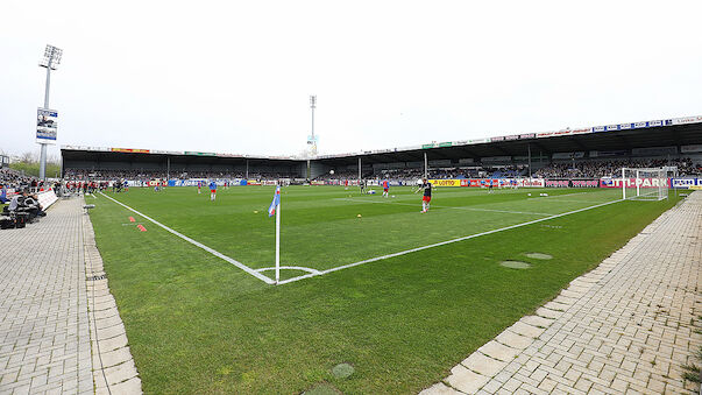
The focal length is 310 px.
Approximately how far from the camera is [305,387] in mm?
2977

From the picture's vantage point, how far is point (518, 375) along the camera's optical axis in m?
3.24

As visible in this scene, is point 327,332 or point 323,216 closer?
point 327,332

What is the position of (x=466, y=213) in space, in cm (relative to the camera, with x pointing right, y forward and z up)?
(662, 1770, -94)

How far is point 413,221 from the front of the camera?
14.7 meters

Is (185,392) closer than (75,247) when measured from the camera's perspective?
Yes

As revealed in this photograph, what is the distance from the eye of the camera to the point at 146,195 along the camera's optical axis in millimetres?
38250

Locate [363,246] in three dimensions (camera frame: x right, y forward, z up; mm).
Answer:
(391, 9406, -1491)

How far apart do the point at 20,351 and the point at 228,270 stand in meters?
3.42

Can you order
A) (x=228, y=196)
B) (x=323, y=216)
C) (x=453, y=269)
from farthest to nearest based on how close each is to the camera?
(x=228, y=196) → (x=323, y=216) → (x=453, y=269)

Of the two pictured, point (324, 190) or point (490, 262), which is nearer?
point (490, 262)

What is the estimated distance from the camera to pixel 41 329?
4.40m

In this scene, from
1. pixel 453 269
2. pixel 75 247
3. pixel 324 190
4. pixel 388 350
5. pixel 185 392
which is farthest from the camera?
pixel 324 190

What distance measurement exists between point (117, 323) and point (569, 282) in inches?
310

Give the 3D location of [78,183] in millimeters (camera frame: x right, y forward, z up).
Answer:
(-47123, 53344, 2417)

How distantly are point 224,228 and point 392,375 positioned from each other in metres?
11.3

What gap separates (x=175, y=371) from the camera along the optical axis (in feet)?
10.7

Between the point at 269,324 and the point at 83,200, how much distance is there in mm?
36064

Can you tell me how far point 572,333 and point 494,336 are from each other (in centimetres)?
112

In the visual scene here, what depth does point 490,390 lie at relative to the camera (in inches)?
118

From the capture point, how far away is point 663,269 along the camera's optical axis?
695 centimetres

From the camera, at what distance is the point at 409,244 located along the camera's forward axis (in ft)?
31.8

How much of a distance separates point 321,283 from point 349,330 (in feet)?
6.49
